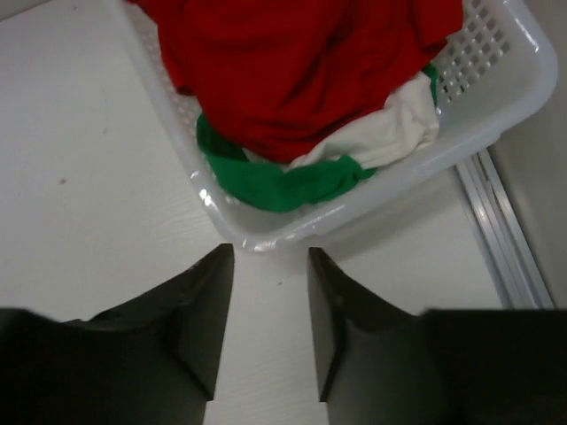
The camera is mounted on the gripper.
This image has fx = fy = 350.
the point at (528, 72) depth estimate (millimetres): 226
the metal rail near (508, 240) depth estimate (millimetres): 322
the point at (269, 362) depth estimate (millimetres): 339
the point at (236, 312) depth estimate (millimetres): 348
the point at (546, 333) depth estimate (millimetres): 33
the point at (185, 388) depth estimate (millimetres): 81
